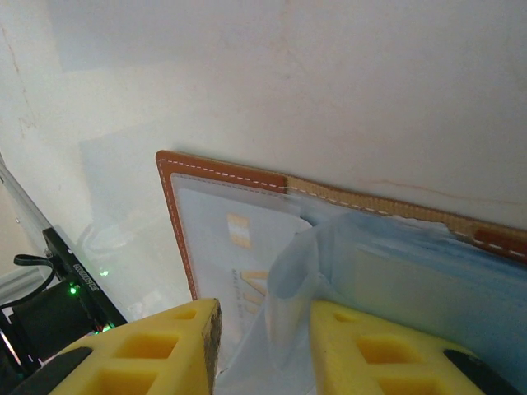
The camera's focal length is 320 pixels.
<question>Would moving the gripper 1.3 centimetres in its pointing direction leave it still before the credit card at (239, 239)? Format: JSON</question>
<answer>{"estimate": true}</answer>
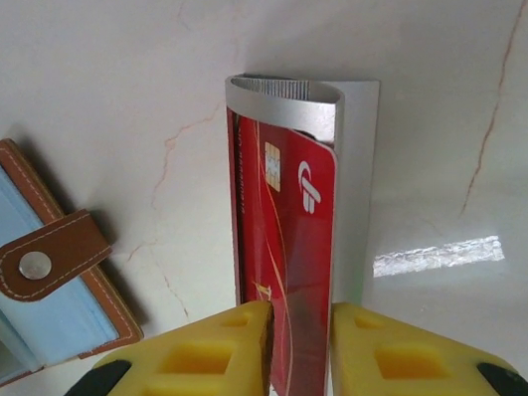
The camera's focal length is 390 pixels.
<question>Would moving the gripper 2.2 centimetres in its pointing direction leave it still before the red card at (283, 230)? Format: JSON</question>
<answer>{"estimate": false}</answer>
